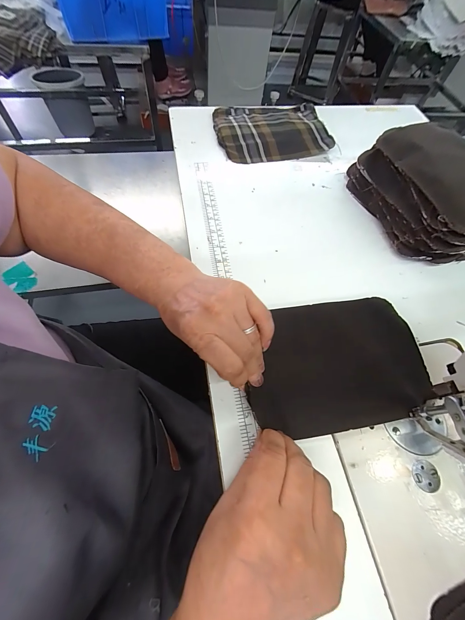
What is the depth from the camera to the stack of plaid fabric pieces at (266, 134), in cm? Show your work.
Edges: (217, 140), (332, 135)
Real size across the line of sight ≈ 20.7 cm
Size in the image = √((332 − 217)² + (140 − 135)²) = 115 px
Focal length ≈ 260 px
Distance = focal length × real size ÷ size in the image = 260 × 20.7 ÷ 115 = 46.8 cm
